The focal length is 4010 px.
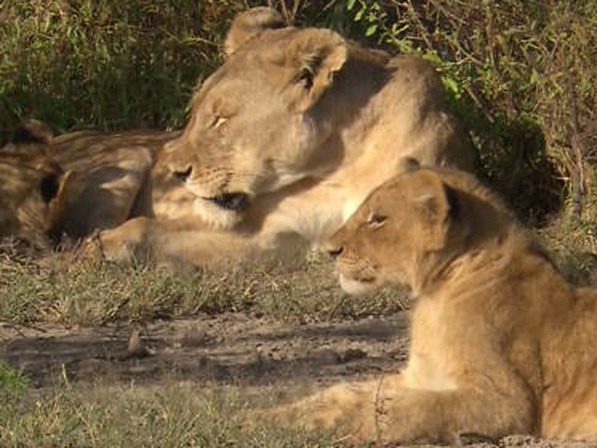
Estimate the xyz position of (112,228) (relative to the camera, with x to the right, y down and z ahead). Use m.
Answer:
(-0.80, 0.02, 17.21)

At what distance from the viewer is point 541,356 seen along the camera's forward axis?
11807 mm

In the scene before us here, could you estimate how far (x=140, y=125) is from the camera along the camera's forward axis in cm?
1896

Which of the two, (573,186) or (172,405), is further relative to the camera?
(573,186)

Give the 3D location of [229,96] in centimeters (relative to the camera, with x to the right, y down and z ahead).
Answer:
(-28, -52, 1637)

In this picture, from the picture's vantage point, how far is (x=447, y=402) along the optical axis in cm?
1155

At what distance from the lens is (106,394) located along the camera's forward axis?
40.0 ft

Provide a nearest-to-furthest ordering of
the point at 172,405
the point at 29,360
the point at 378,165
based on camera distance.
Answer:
the point at 172,405 → the point at 29,360 → the point at 378,165

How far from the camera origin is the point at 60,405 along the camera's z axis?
1166 cm

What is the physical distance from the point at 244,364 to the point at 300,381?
19.1 inches

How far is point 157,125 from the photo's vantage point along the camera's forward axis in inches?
748

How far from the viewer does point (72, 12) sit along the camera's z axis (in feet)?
62.4

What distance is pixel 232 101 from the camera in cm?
1634

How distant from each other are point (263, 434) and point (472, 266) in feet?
4.60

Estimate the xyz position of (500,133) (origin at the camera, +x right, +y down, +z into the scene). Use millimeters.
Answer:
(898, -403, 17868)

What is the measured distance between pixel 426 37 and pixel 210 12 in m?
1.28

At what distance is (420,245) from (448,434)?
100 centimetres

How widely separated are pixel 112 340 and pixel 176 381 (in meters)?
1.48

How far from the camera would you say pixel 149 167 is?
56.9 ft

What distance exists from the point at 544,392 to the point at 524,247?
0.81 metres

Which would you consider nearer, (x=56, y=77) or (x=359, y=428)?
(x=359, y=428)

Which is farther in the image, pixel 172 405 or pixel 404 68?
pixel 404 68

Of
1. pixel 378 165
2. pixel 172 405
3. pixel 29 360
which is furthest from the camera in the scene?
pixel 378 165
